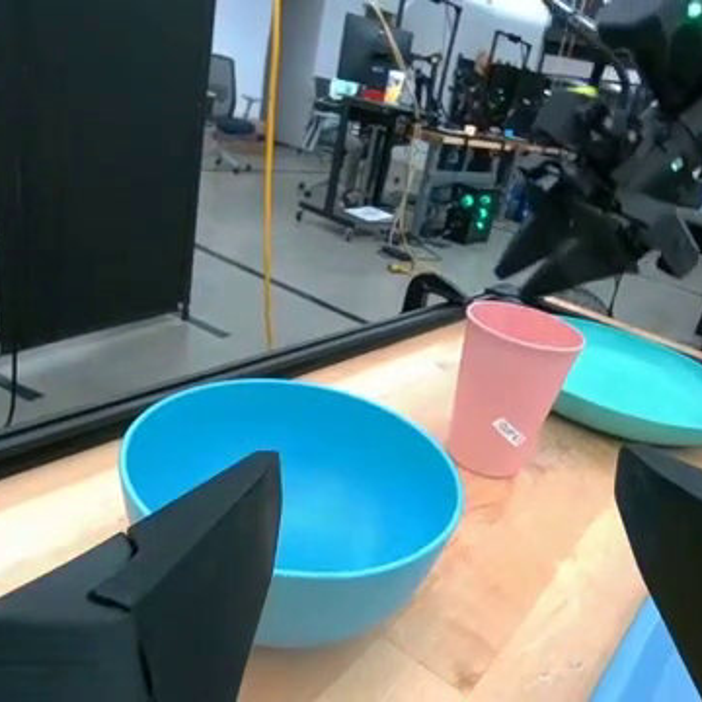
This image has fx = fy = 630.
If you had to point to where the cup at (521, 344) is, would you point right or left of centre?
right
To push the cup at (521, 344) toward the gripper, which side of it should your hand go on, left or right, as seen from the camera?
right
